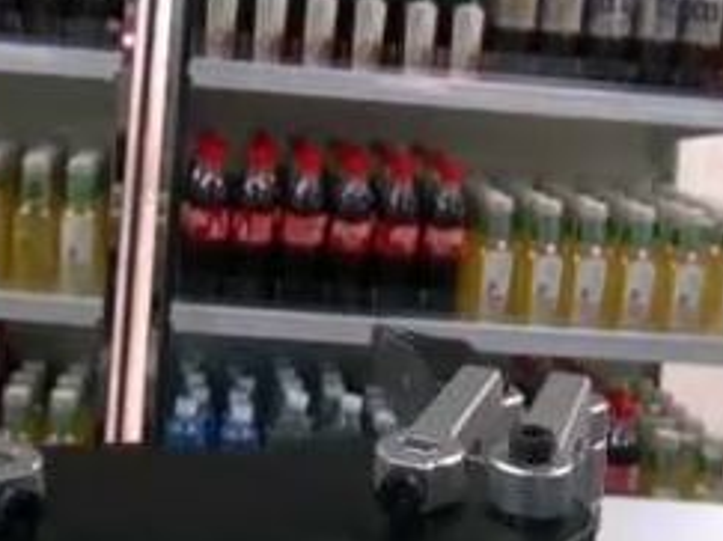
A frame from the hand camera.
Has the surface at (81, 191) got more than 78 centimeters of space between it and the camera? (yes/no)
yes

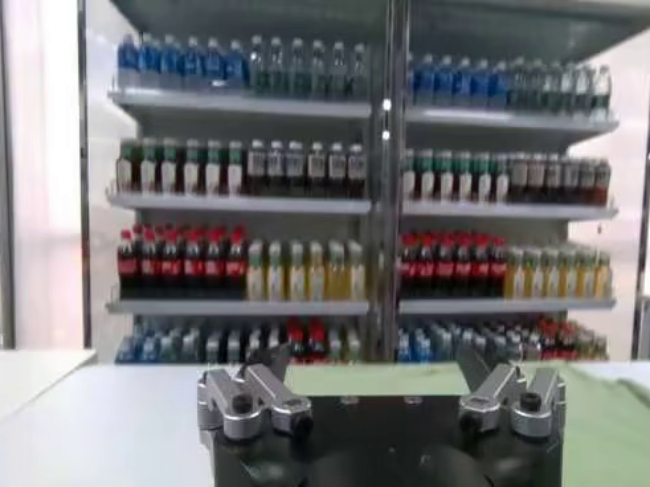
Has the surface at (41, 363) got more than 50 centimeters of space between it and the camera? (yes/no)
yes

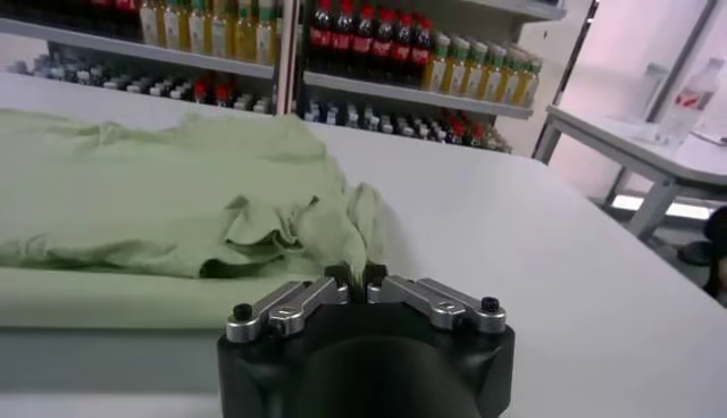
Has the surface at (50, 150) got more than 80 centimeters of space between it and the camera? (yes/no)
no

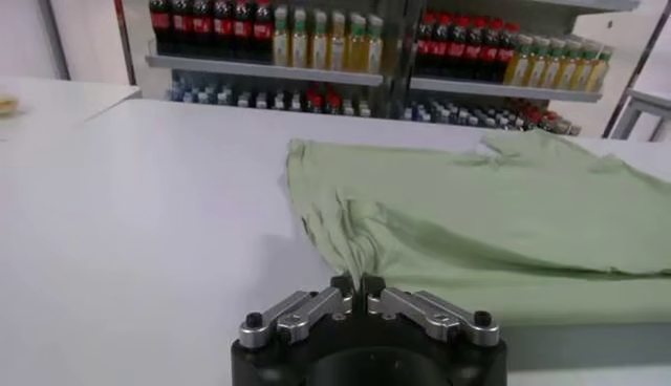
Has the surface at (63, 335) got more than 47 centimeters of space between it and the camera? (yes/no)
no

